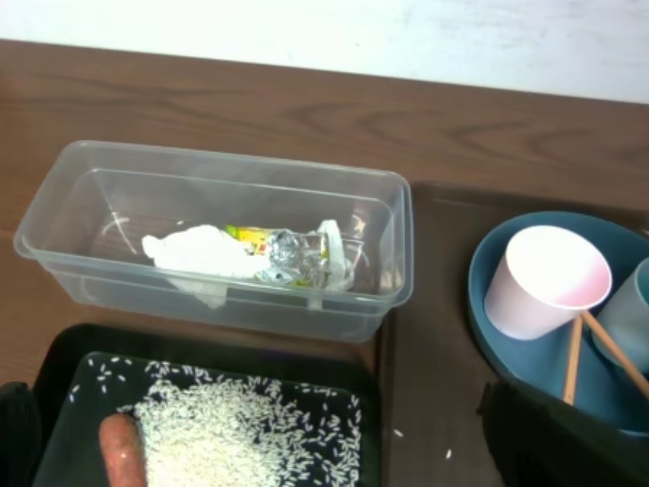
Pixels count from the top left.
### Would the pink cup get closer to the centre if the camera's view shifted left?
[A] no
[B] yes
A

### To slide the pink cup to the nearest side edge of the photo, which way should it move, left or right?
[A] left
[B] right
B

